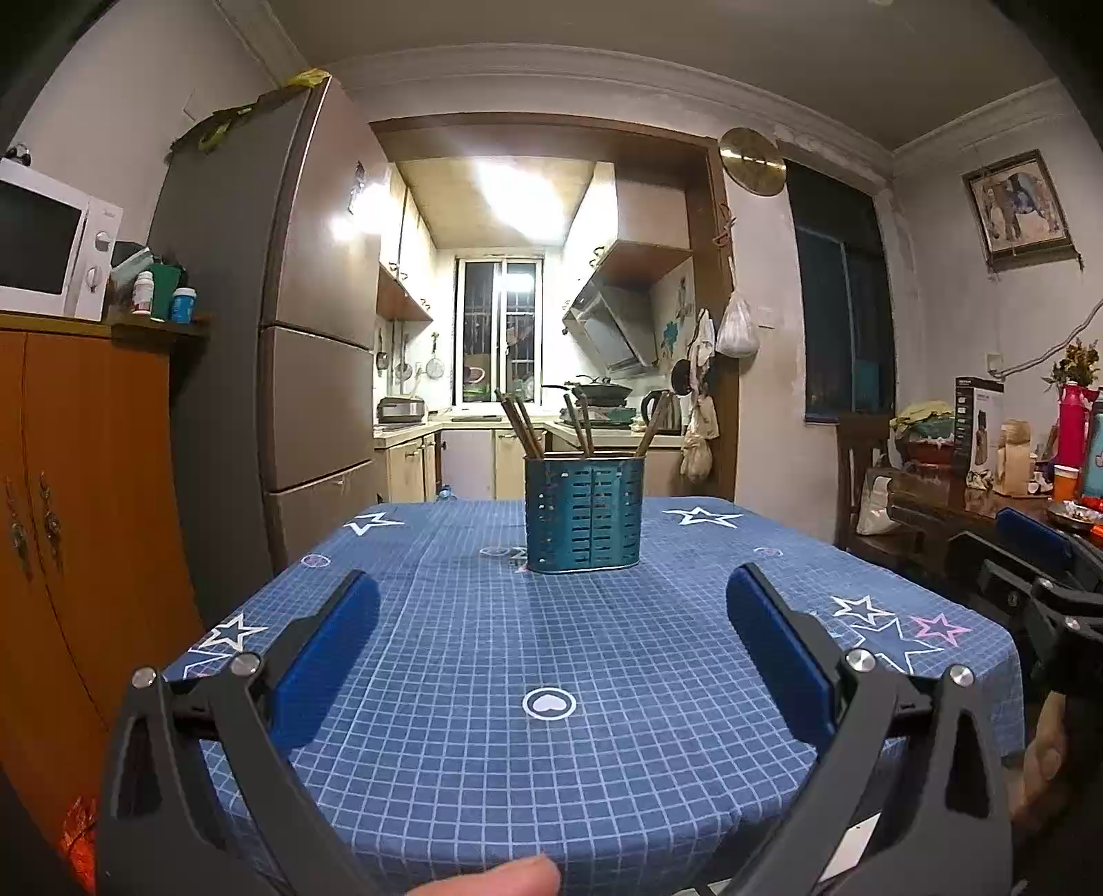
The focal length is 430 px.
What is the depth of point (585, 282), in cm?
237.3
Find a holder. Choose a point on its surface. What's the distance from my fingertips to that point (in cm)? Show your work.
Where the fingertips would meet: at (553, 566), depth ≈ 13.1 cm
Holder: at (584, 514), depth ≈ 50.1 cm
Forward = object depth - fingertip depth = 50.1 - 13.1 = 37.0 cm
Right of the fingertips ≈ 3.7 cm
Down from the fingertips ≈ 3.5 cm
Distance = √(forward² + right² + down²) = √(37.0² + 3.7² + 3.5²) = 37.3 cm
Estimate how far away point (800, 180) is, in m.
1.558
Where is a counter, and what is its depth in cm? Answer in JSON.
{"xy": [621, 690], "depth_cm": 27.1}
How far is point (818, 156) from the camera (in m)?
1.447
